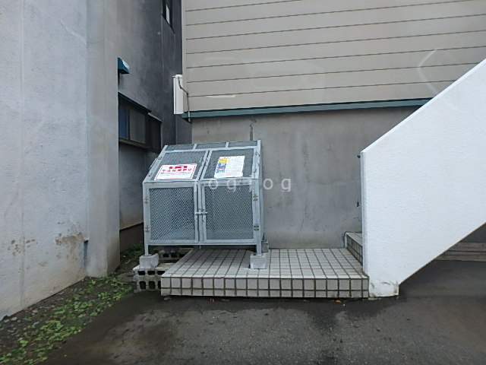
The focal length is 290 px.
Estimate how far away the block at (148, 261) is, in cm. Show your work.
Opposite edges: (139, 261), (159, 261)
Physical span: about 22.8 cm
Span in the image = 159 - 139 = 20 px
Depth = focal length * physical span / span in the image = 290 * 22.8 / 20 = 330.6 cm
